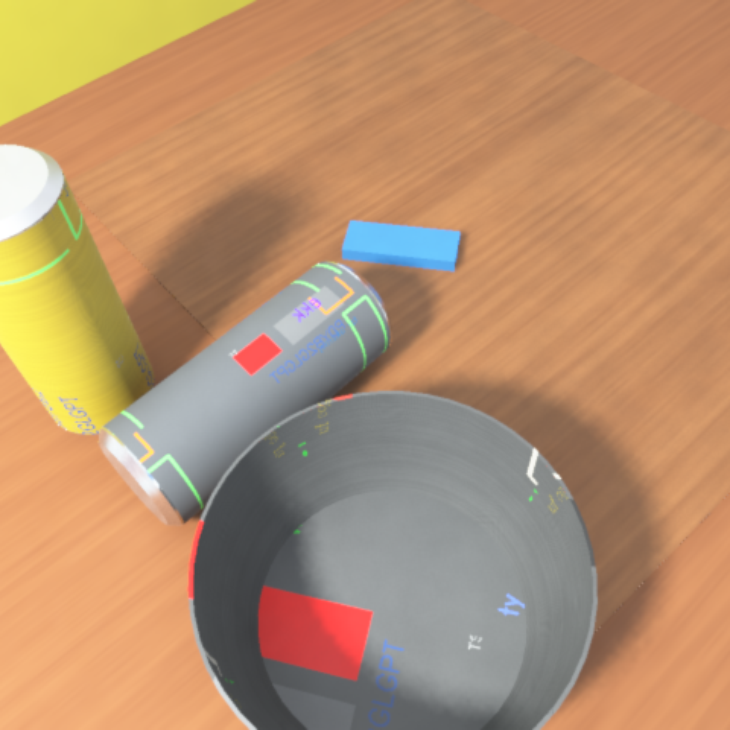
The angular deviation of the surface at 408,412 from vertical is 5°.
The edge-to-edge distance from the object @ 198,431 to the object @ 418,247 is 0.043 metres.
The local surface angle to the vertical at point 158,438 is 74°.
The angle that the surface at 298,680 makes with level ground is 0°.
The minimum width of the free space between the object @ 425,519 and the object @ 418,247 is 0.126 metres.
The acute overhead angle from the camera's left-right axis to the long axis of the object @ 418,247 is 11°.
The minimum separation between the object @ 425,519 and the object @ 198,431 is 0.016 metres.
